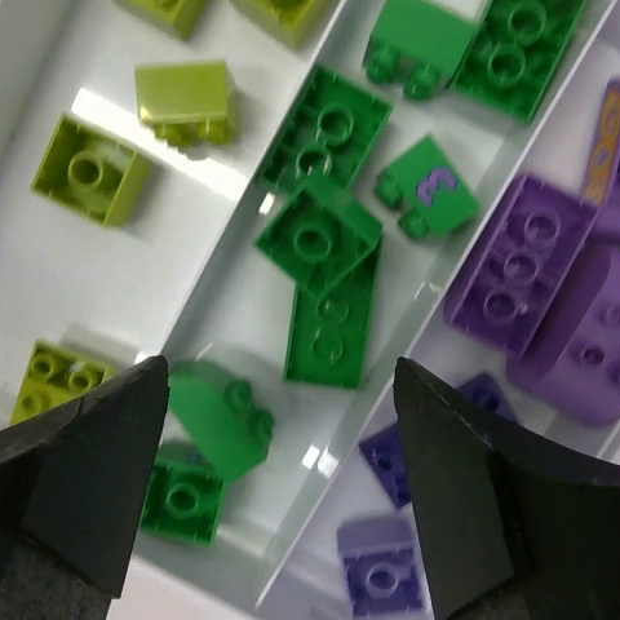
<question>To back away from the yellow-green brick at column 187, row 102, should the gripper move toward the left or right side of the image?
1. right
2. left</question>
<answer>1</answer>
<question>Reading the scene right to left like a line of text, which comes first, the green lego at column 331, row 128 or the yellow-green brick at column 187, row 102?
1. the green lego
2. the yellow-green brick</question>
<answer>1</answer>
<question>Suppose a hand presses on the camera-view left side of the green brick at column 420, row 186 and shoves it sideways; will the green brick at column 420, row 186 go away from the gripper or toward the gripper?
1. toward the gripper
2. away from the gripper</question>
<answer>2</answer>
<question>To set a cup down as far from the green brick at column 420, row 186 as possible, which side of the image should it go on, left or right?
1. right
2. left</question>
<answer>2</answer>
